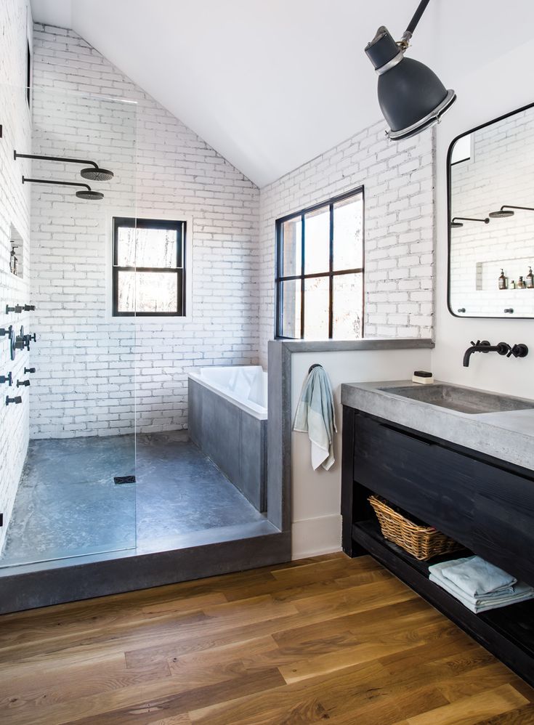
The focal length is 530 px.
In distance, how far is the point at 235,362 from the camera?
564 centimetres

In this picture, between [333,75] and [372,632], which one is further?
[333,75]

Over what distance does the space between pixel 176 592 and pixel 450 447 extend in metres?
1.41

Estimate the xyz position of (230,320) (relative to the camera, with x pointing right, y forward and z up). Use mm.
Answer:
(-386, 5613, 451)

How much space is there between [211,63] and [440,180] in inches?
86.5

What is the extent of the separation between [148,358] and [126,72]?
9.06 ft

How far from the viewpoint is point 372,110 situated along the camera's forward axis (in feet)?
11.5

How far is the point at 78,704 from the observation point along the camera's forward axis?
1731 millimetres

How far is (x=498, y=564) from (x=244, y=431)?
1.78 meters

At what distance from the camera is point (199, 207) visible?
5.40 m

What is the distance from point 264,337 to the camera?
5621 mm

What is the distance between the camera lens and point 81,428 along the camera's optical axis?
2.74 metres

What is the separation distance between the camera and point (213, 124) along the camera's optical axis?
492cm

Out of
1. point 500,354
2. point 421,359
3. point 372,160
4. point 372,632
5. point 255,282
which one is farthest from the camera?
point 255,282

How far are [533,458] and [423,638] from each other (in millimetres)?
915

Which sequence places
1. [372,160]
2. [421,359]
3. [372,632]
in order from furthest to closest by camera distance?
[372,160] → [421,359] → [372,632]

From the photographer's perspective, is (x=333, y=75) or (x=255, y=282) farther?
(x=255, y=282)

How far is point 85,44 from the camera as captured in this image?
498cm

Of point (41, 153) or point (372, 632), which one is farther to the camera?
point (41, 153)

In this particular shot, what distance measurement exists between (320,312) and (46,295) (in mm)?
2676

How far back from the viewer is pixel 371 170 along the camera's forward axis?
367cm

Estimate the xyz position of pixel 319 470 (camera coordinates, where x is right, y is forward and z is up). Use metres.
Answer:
(0.28, 2.83, -0.58)

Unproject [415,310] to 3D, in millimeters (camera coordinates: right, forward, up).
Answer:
(903, 3223, 316)
